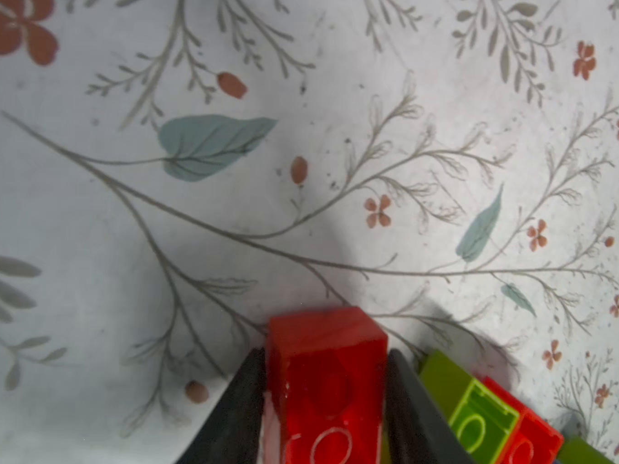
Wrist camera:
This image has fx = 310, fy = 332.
need to line the fingers up with the red lego at [534, 444], which way, left or right?
A) left
B) right
B)
How far does the camera sit from the red lego at [534, 444]?
A) 82 mm
B) 191 mm
C) 125 mm
D) 54 mm
C)
Up or down, in the image from the gripper's camera, to point the fingers at the red lego at [534, 444]?
A) down
B) up
A)
